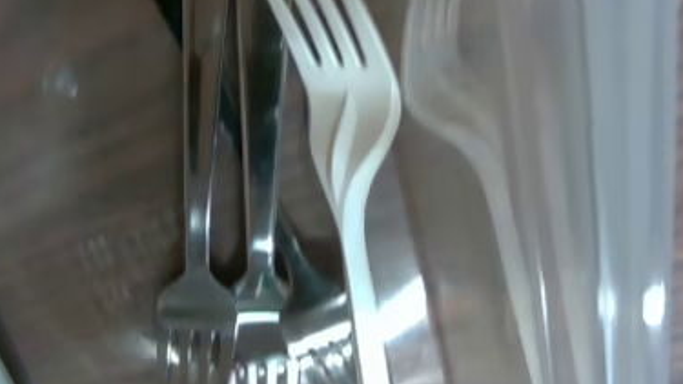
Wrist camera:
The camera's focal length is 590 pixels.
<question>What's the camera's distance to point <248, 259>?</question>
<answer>Maybe 17.1 centimetres.</answer>
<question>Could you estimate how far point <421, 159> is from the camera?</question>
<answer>About 16.7 centimetres.</answer>
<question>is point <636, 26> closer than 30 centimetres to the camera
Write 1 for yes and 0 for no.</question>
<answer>1</answer>
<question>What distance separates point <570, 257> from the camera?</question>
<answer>Close to 18.5 centimetres.</answer>
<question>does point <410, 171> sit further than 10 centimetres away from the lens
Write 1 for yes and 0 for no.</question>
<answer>1</answer>
